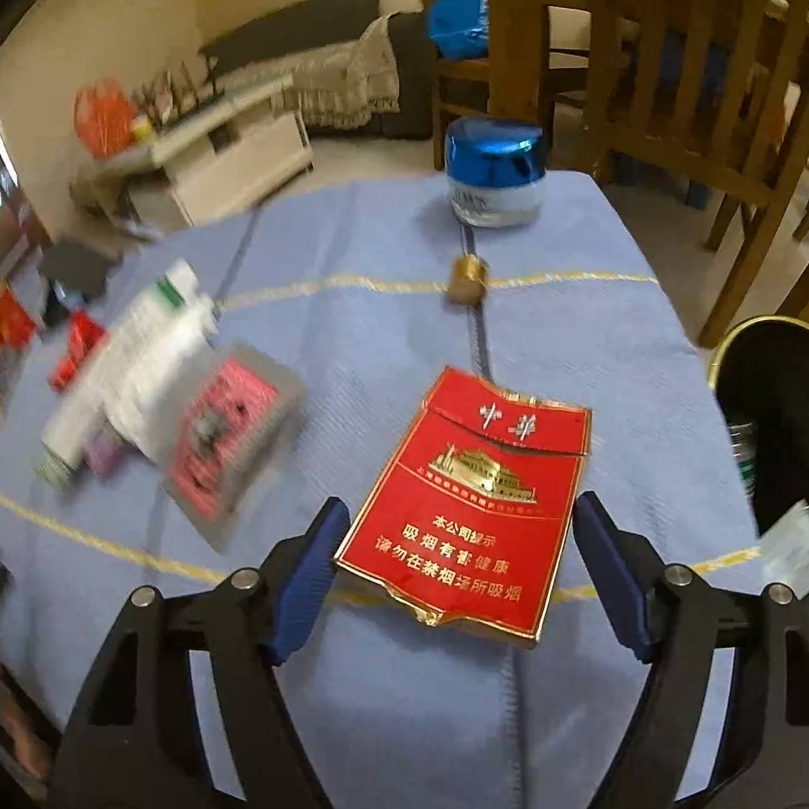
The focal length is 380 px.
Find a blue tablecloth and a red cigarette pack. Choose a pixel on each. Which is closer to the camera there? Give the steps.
Blue tablecloth: pixel (363, 347), depth ≈ 17.6 cm
Red cigarette pack: pixel (475, 503), depth ≈ 10.4 cm
Comparison: 10.4 < 17.6
Answer: red cigarette pack
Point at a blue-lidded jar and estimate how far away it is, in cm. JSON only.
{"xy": [492, 172], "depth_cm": 19.0}
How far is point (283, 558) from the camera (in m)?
0.076
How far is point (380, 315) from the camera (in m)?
0.186
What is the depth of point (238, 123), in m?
0.878
